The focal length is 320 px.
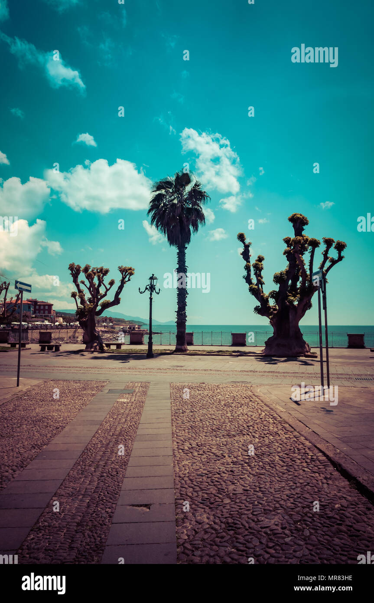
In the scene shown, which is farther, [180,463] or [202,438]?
[202,438]

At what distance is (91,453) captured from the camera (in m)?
4.57

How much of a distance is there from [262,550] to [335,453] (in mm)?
2252

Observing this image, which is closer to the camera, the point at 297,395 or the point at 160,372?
the point at 297,395

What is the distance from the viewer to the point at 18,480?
3740mm

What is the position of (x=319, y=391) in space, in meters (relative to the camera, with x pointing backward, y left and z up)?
(-8.46, -3.49, -2.38)

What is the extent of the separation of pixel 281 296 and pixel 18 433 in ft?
59.8

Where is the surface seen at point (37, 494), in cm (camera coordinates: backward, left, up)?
(-341, 159, -205)

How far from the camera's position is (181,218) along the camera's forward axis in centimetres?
2375

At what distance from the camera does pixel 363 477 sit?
354 centimetres

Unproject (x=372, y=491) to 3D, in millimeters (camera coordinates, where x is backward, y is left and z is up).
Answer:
(-3215, -1861, -1902)

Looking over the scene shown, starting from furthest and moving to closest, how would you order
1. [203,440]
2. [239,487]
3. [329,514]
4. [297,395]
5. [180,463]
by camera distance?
[297,395]
[203,440]
[180,463]
[239,487]
[329,514]

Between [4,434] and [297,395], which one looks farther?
[297,395]

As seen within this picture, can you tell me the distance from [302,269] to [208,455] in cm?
1612

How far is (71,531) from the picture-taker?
276 cm

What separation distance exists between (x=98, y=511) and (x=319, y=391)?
6990 mm

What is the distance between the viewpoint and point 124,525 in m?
2.82

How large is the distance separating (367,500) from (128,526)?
92.9 inches

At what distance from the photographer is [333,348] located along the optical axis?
83.3 ft

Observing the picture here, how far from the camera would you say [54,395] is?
8.44 m

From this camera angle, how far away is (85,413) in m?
6.70

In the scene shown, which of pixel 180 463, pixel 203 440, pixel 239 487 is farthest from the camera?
pixel 203 440
